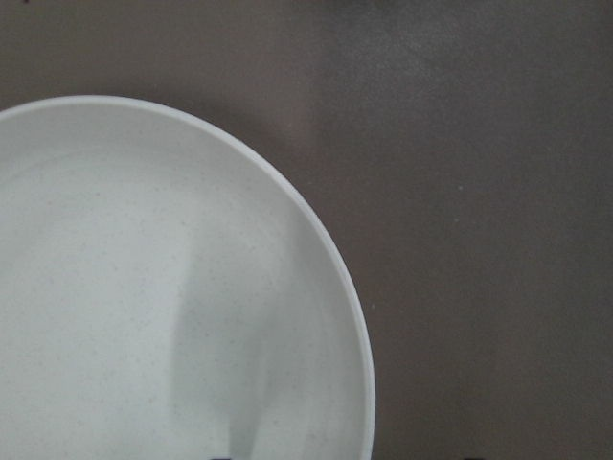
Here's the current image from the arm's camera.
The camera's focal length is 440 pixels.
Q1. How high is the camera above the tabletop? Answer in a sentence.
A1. The camera is at 16.8 cm.

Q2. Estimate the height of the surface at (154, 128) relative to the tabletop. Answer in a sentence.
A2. It's 2.2 cm up.

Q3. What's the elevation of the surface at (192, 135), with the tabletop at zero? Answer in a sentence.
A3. It's 2.2 cm up.

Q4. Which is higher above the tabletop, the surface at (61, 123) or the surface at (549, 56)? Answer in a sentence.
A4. The surface at (61, 123) is higher.

